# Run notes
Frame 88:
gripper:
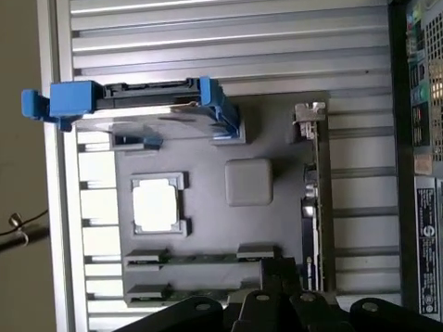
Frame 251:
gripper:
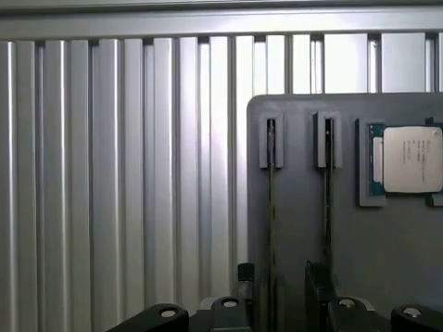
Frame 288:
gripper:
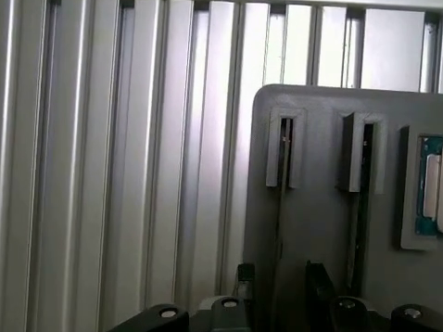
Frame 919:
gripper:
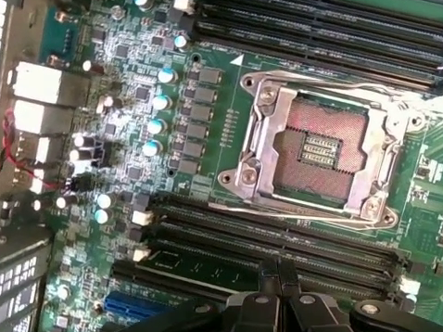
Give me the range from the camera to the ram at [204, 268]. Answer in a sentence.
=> From where the picture was taken, the ram at [204, 268] is about 20.0 centimeters away.
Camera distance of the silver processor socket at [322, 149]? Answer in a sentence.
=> Looking through the camera, the silver processor socket at [322, 149] is about 19.9 centimeters away.
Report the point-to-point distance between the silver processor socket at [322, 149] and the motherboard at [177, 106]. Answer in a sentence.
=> The distance of the silver processor socket at [322, 149] from the motherboard at [177, 106] is about 8.5 centimeters.
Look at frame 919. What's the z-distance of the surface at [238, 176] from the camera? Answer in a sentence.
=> The surface at [238, 176] has a depth from the camera of 20.4 centimeters.
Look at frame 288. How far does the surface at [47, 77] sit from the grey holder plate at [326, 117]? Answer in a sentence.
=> The direct distance between the grey holder plate at [326, 117] and the surface at [47, 77] works out to 15.2 centimeters.
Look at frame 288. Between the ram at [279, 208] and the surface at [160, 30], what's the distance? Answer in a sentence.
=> Between the ram at [279, 208] and the surface at [160, 30], the distance is 11.4 centimeters.
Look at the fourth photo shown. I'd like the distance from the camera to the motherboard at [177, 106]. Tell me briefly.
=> The motherboard at [177, 106] sits 21.1 centimeters from the camera.
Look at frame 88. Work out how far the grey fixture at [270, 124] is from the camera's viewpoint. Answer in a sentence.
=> The image puts the grey fixture at [270, 124] at a depth of 35.4 centimeters.
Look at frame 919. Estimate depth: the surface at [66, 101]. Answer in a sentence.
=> From where the picture was taken, the surface at [66, 101] is about 20.2 centimeters away.
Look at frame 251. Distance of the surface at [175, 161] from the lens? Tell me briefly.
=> The surface at [175, 161] sits 26.5 centimeters from the camera.
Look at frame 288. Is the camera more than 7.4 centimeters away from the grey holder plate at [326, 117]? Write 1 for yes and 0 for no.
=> 1
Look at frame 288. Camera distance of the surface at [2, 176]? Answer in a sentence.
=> The surface at [2, 176] lies at roughly 20.8 centimeters from the camera.
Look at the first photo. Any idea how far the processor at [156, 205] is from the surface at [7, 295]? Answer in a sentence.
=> The estimated distance from the surface at [7, 295] to the processor at [156, 205] is 135.7 centimeters.
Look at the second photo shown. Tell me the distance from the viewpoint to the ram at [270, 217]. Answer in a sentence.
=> Along the camera's viewing axis, the ram at [270, 217] is 24.2 centimeters out.
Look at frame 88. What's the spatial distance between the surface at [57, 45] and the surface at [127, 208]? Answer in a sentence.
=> A straight line from the surface at [57, 45] to the surface at [127, 208] would be 19.2 centimeters long.
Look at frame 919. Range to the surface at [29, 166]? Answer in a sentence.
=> Along the camera's viewing axis, the surface at [29, 166] is 21.3 centimeters out.
